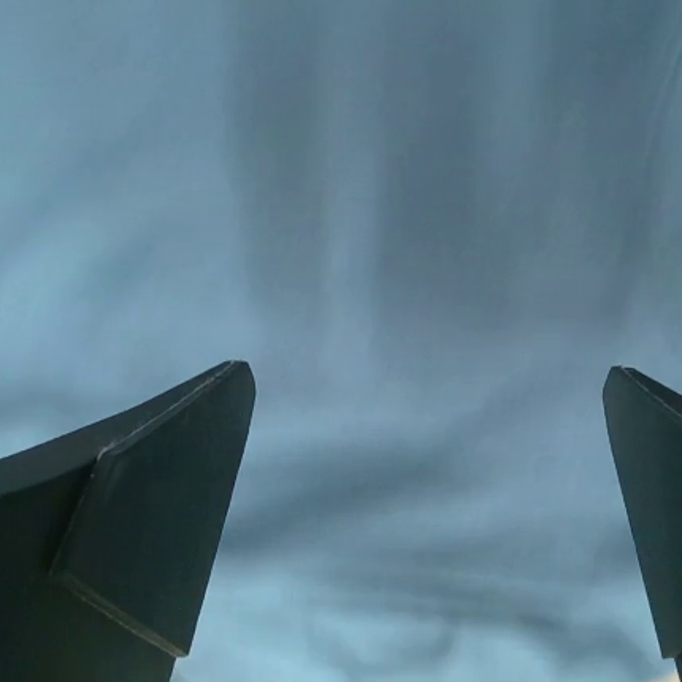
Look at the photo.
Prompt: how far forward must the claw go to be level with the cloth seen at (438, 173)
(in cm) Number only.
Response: 4.3

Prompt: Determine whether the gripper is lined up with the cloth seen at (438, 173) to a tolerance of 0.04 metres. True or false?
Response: True

